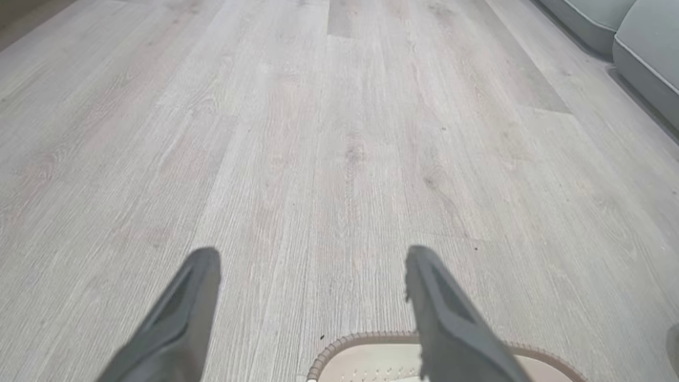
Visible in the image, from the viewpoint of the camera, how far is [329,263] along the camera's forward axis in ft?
2.495

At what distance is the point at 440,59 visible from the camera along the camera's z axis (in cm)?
158.1

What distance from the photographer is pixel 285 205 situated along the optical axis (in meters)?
0.856

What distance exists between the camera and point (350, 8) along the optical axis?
73.71 inches

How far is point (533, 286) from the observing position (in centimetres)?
79.4

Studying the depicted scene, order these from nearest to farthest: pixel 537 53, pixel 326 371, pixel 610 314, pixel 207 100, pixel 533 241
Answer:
1. pixel 326 371
2. pixel 610 314
3. pixel 533 241
4. pixel 207 100
5. pixel 537 53

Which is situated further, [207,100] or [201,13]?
[201,13]

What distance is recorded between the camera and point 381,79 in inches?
54.14

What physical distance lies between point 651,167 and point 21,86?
5.092ft

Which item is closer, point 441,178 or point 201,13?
point 441,178

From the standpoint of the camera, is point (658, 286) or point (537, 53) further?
point (537, 53)

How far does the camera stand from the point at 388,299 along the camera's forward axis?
0.721 meters

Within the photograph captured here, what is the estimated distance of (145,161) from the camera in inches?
35.11

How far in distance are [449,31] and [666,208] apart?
1.063 meters

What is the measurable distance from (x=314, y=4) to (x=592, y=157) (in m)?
1.177

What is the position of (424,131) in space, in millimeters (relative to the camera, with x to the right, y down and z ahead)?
(208, -149, 1169)

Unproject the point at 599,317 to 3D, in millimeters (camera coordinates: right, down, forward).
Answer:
(423, 207, 762)

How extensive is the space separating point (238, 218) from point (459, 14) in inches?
64.41

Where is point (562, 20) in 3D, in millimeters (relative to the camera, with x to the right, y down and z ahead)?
(986, -760, 2105)

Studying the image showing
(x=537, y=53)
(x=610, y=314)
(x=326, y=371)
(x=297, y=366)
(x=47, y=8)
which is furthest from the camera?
(x=537, y=53)

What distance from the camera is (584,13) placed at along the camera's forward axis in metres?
1.887

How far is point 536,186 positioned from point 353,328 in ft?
1.977

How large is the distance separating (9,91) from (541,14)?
2.208 metres
